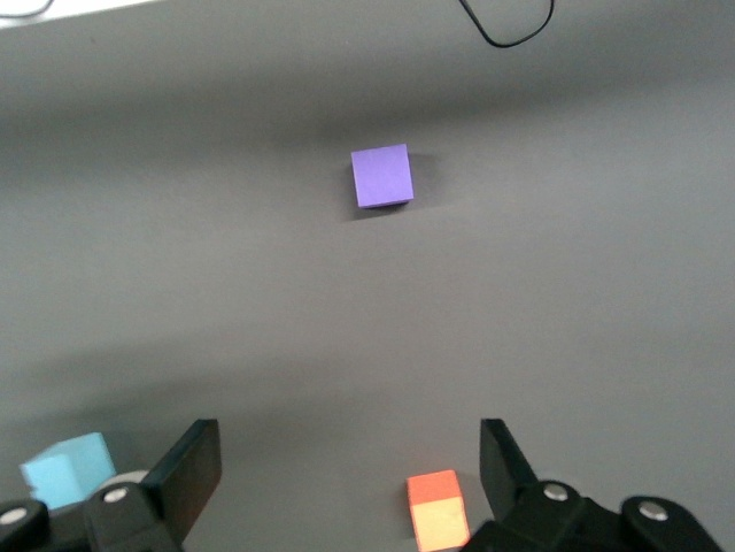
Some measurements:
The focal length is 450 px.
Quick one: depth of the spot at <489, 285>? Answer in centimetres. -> 55.5
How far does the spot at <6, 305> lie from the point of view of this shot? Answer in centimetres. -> 56.8
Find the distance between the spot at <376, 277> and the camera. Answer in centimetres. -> 55.6
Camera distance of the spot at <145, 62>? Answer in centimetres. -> 53.4
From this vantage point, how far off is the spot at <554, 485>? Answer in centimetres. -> 10.9
